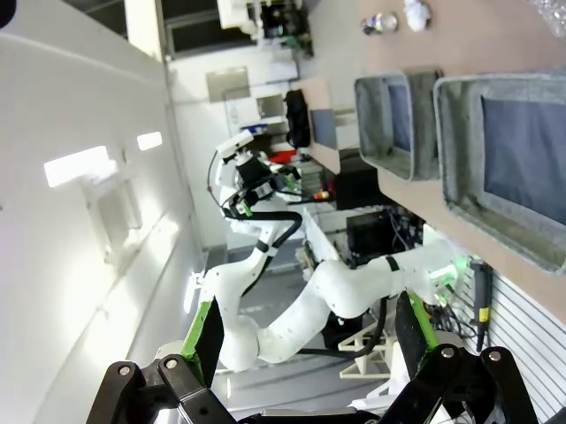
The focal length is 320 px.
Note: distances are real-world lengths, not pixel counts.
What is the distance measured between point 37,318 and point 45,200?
0.797 meters

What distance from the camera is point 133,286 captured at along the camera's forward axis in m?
3.041

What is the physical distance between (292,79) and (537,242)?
656.5 centimetres

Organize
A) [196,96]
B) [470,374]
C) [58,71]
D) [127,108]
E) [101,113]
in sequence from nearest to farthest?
[470,374] → [58,71] → [101,113] → [127,108] → [196,96]

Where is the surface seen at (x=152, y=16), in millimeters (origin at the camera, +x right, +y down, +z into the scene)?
(-2647, -4180, 5374)

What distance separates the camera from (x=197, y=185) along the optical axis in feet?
21.661

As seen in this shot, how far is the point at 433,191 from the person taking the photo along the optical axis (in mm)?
661

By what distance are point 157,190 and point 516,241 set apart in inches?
181.33

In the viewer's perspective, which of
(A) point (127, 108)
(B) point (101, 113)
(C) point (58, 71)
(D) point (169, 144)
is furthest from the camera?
(D) point (169, 144)

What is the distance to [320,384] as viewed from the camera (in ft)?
11.014

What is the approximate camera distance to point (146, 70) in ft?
14.609

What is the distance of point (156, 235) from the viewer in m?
4.042

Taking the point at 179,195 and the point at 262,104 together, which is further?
the point at 262,104

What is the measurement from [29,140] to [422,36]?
7.316 feet

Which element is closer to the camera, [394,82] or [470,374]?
[470,374]

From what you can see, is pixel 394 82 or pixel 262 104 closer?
pixel 394 82

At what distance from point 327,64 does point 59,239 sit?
388.3 centimetres

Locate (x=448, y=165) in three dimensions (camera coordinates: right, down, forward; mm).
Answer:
(277, -90, 485)

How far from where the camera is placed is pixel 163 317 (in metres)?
3.624

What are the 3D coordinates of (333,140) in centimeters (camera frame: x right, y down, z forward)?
(30.8, -46.9, 185.9)

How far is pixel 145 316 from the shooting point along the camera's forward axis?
10.277 feet

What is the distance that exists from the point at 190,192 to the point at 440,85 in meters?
6.544

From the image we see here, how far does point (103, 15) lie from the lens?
14.427 feet
